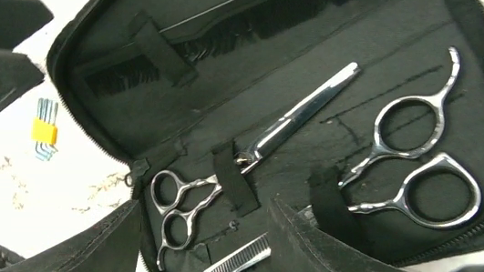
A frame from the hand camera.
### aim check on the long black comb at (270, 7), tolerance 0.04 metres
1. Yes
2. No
2.

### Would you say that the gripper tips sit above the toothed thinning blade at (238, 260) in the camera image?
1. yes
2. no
1.

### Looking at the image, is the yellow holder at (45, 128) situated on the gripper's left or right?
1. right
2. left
2.

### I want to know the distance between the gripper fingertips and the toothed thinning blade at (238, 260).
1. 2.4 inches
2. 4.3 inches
1.

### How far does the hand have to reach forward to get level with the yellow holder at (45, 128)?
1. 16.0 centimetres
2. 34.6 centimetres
1.

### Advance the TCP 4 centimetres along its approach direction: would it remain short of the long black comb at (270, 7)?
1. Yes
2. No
1.

